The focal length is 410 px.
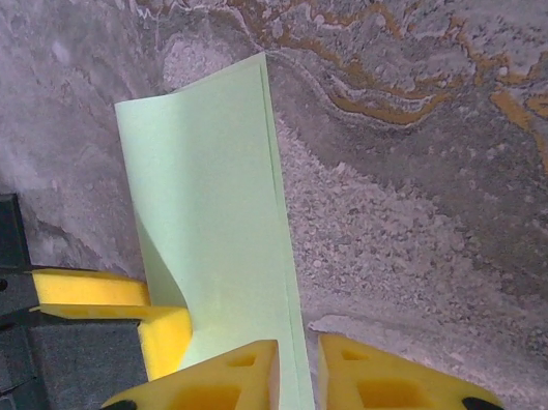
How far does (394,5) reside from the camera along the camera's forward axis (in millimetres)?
95

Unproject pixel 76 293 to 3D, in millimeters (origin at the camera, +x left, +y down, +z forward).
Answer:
(102, 46, 214)

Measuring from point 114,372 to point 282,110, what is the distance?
4.38 inches

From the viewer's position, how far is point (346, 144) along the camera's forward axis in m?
0.11

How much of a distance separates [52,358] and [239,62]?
0.12 metres

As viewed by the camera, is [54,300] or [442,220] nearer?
[442,220]

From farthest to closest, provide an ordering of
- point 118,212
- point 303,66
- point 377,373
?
point 118,212 → point 303,66 → point 377,373

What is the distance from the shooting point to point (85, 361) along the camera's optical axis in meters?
0.14

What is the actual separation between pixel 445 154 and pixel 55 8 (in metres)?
0.28

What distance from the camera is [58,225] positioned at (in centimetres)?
35.2

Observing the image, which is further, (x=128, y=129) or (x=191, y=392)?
(x=128, y=129)

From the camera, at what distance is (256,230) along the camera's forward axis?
15.0cm

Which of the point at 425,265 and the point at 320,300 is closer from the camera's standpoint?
the point at 425,265

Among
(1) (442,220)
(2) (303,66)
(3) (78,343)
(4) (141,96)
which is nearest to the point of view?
(1) (442,220)

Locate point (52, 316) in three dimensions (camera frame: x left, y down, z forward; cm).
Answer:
(7.8, 3.9, 14.6)

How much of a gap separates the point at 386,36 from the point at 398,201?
0.136 feet

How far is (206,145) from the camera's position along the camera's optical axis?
164mm

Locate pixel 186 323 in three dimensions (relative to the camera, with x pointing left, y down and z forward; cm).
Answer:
(4.0, 5.4, 18.7)

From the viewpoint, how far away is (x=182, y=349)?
17.9 centimetres

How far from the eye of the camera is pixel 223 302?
174 mm

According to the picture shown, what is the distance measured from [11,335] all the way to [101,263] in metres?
0.15

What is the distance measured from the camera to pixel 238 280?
16.4 centimetres
